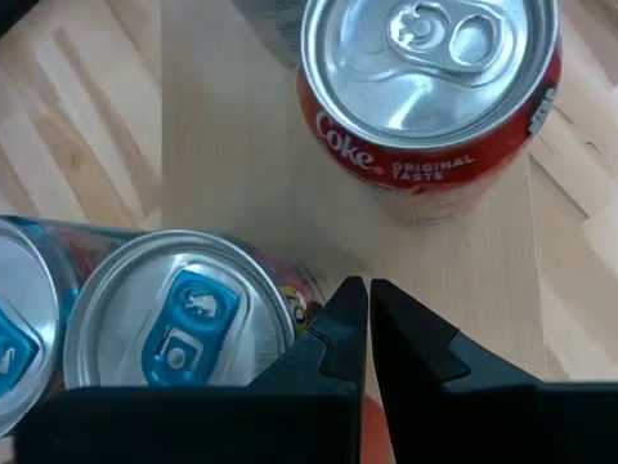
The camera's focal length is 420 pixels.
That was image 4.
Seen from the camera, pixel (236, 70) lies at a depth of 23.9 cm.
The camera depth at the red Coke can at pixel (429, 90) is 8.8 cm.
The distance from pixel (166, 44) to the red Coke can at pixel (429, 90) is 21.5 cm.
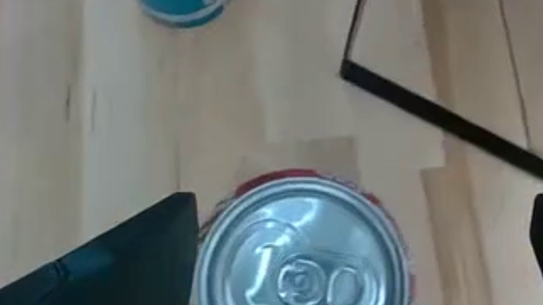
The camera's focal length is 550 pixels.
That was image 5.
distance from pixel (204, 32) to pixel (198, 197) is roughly 8.6 cm
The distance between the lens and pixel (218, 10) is 28.2 cm.
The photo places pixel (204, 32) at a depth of 28.6 cm.
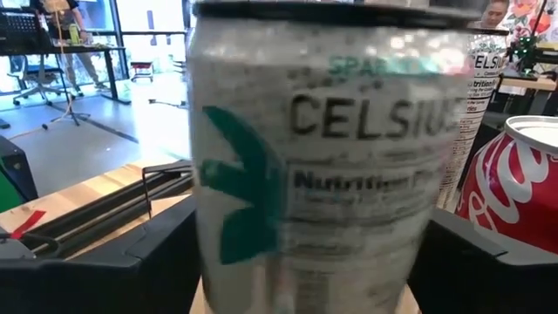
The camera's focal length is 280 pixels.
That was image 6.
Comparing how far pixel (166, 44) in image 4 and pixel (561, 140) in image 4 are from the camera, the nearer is pixel (166, 44) in image 4.
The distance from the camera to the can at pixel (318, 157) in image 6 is 5.4 cm.
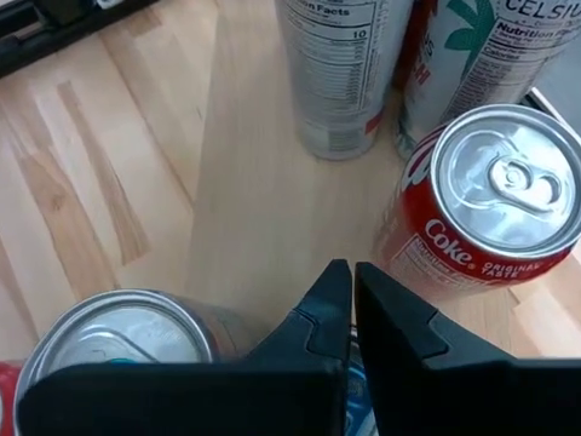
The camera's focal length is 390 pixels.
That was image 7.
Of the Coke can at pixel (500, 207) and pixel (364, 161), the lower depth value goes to the Coke can at pixel (500, 207).
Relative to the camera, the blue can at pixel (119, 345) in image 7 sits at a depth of 11.1 cm.
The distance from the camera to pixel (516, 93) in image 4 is 8.4 cm.
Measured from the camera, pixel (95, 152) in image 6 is 256.7 cm away.
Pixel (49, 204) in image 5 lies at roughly 26.9 cm from the camera.
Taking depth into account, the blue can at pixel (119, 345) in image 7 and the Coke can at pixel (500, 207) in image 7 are 12.0 cm apart.
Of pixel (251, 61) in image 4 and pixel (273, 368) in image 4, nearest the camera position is pixel (273, 368) in image 4.
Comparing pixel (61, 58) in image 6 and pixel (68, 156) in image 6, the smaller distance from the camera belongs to pixel (68, 156) in image 6.
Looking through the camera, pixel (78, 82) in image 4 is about 45.2 cm away.
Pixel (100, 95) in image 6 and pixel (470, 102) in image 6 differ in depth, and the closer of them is pixel (470, 102) in image 6.
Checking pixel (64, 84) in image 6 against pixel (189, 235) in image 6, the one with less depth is pixel (189, 235) in image 6.
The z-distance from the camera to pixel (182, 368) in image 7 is 3.6 cm.
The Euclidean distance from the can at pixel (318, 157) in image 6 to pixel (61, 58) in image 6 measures 445.8 cm.
